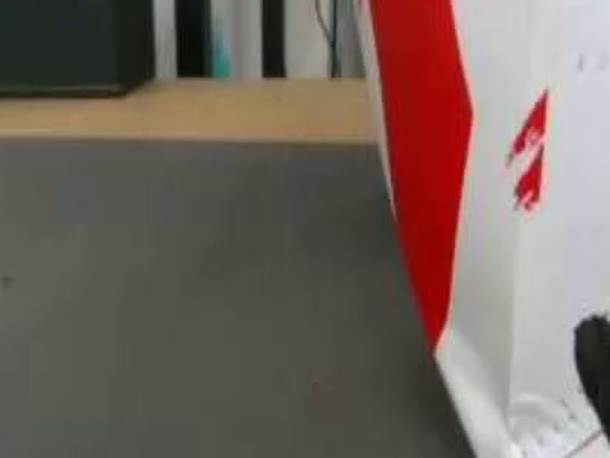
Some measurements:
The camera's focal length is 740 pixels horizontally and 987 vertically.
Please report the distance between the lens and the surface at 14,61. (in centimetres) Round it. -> 78 cm
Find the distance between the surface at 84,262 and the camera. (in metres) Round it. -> 0.42 m
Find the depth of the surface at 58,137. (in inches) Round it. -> 25 in
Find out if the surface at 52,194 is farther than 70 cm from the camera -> no
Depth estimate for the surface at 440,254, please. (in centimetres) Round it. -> 25 cm
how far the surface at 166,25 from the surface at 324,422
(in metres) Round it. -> 0.86 m
